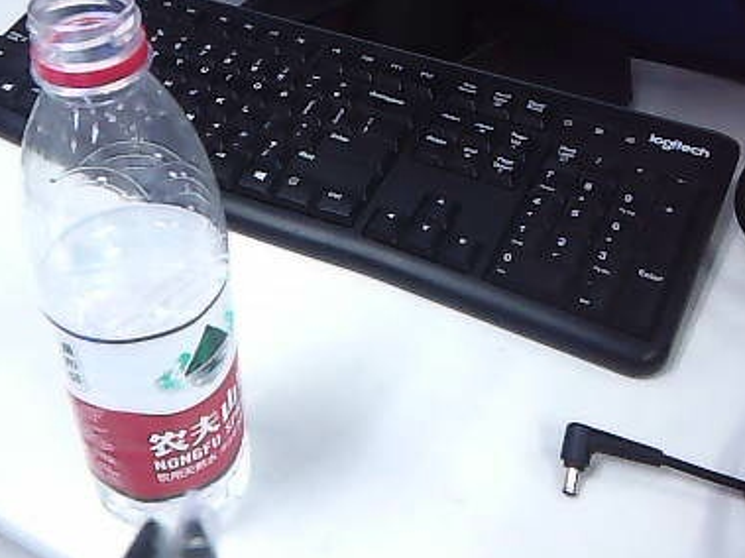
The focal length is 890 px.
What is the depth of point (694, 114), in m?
0.536
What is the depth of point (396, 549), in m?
0.348
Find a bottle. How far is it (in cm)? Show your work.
Position in the image: (120, 195)
Edges: (34, 259), (227, 234)
Size in pixels = √((227 - 34)² + (259 - 234)²) = 195 px
Actual size ≈ 5.9 cm
Depth = focal length · actual size / size in pixels = 890 · 5.9 / 195 = 26.9 cm
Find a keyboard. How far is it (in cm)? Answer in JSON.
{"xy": [545, 213], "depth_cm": 44.3}
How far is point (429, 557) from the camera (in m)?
0.344
